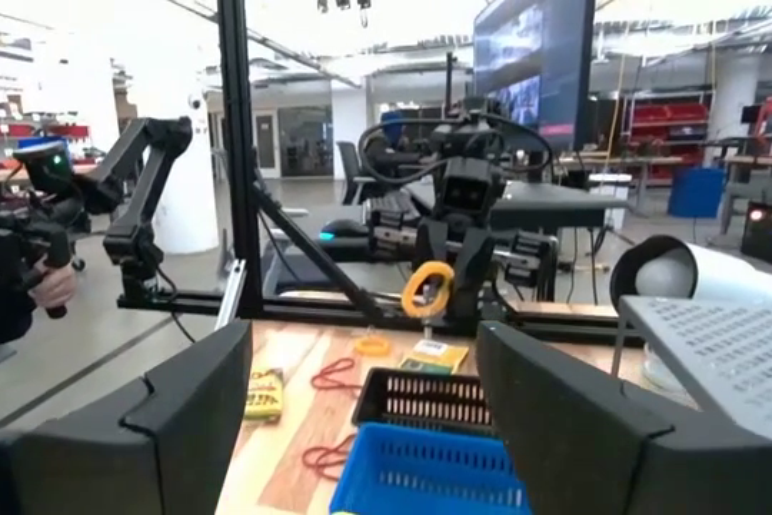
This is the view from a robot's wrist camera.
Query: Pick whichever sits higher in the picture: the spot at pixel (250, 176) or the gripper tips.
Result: The spot at pixel (250, 176).
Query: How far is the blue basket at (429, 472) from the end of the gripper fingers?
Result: Roughly 344 millimetres.
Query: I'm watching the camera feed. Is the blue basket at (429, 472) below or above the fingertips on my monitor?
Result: Below.
